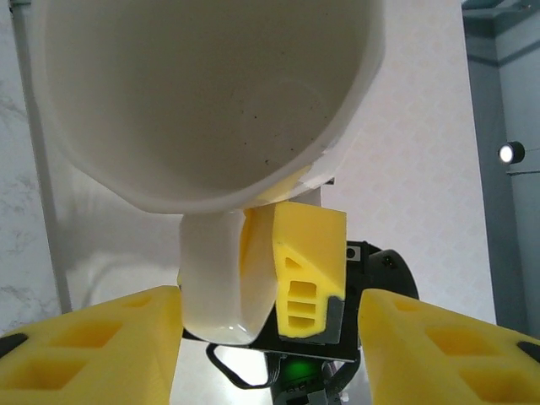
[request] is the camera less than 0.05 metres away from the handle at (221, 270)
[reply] No.
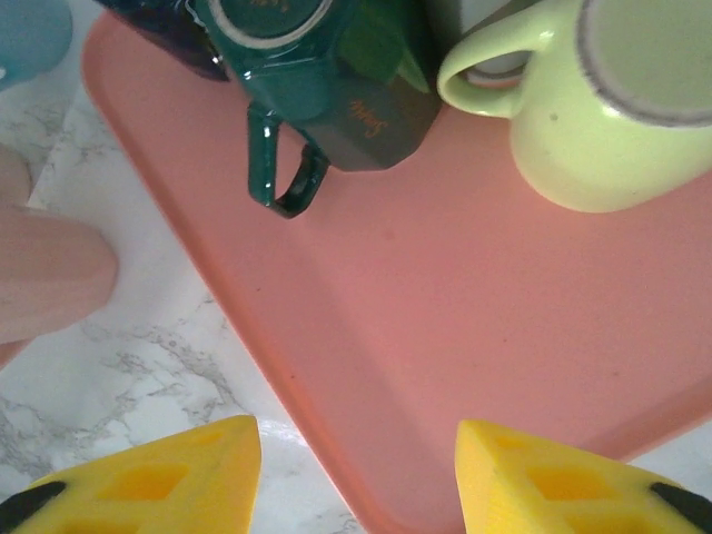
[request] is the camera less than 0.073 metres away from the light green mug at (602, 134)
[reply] No.
